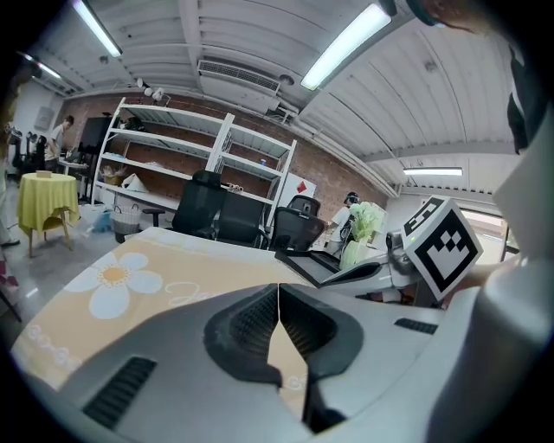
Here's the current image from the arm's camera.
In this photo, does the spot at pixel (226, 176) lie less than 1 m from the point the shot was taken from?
no
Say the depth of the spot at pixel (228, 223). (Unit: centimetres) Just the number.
135.4
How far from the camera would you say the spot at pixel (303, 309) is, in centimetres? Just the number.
7.5
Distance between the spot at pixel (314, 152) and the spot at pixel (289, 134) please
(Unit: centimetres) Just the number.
64.6
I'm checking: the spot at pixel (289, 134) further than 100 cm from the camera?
yes
